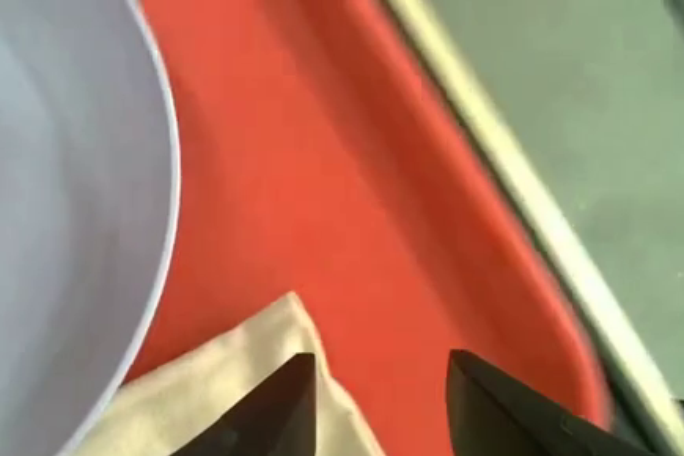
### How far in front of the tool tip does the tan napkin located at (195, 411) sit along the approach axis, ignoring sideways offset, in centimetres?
about 5.0 cm

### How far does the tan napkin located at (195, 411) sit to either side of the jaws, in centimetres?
left: 5.7 cm

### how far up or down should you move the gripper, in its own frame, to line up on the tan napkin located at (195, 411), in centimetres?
down: 4.5 cm

